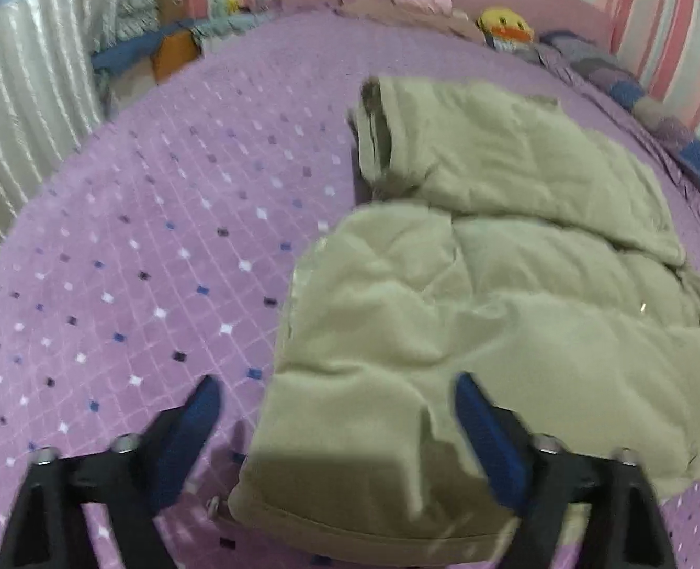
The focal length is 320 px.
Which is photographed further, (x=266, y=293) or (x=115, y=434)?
(x=266, y=293)

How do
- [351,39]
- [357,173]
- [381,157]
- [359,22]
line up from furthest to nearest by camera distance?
[359,22], [351,39], [357,173], [381,157]

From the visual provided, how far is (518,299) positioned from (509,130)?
17.9 centimetres

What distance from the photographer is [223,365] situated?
0.191m

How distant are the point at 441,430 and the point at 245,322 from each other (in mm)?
144

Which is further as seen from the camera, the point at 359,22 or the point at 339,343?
the point at 359,22

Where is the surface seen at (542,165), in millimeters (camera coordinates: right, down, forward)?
(179, -111, 246)

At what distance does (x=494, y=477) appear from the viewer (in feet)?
0.238

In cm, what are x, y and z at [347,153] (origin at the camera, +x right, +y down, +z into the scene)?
(-0.2, -14.8, 34.4)

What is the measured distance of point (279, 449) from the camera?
12.8cm

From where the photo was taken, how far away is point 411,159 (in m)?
0.234

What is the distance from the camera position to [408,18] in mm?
1106

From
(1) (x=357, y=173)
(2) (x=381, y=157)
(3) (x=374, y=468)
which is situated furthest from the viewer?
(1) (x=357, y=173)

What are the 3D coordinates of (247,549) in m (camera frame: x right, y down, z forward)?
(-0.054, 0.144, 0.125)

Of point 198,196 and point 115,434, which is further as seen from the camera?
point 198,196

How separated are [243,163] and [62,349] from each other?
252 mm

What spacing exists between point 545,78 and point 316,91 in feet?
3.559

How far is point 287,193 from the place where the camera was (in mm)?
290

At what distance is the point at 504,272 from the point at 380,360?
0.112 m

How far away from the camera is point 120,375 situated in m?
0.173

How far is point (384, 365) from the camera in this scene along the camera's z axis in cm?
15.2

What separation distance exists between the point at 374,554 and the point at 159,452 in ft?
0.359

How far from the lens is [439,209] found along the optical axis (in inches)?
9.04
